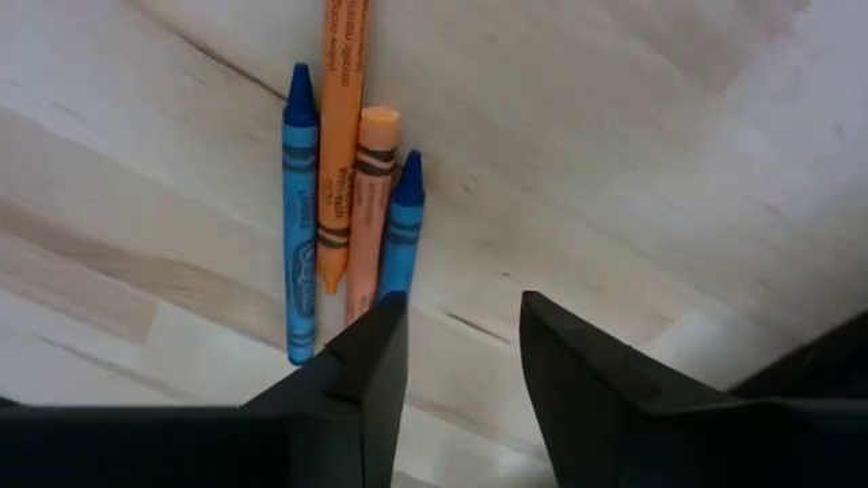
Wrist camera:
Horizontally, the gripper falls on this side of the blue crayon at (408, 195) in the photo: right
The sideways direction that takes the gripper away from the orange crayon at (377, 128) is right.
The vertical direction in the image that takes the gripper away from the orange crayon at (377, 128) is down.
